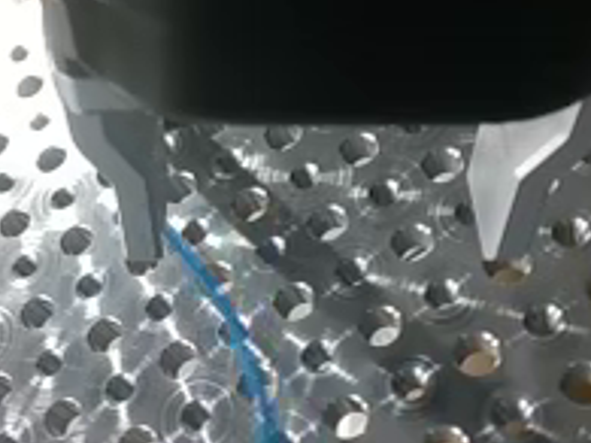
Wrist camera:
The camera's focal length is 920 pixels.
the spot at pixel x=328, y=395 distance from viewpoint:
18.7 centimeters
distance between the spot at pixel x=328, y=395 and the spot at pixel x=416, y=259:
3.4 centimeters
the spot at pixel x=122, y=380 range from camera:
20.2 centimeters
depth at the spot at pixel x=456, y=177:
20.2 centimeters
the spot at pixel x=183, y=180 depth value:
22.3 centimeters
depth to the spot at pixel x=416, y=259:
19.5 centimeters
